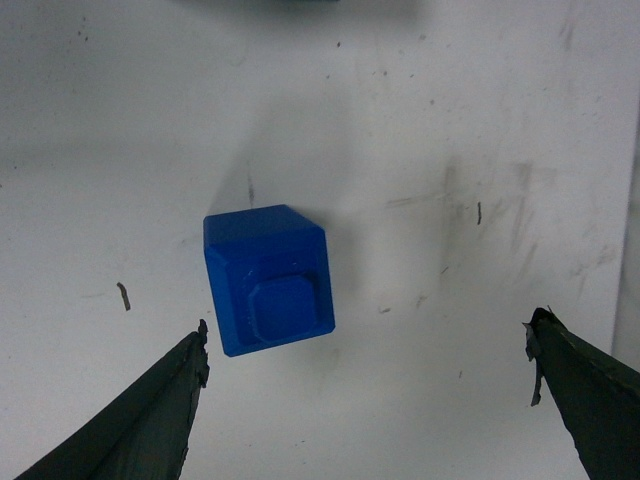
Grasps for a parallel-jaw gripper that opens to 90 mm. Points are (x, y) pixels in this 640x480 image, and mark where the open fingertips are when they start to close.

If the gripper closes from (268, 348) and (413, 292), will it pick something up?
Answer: No

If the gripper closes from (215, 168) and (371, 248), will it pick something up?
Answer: No

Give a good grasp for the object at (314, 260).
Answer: [[181, 295], [339, 262]]

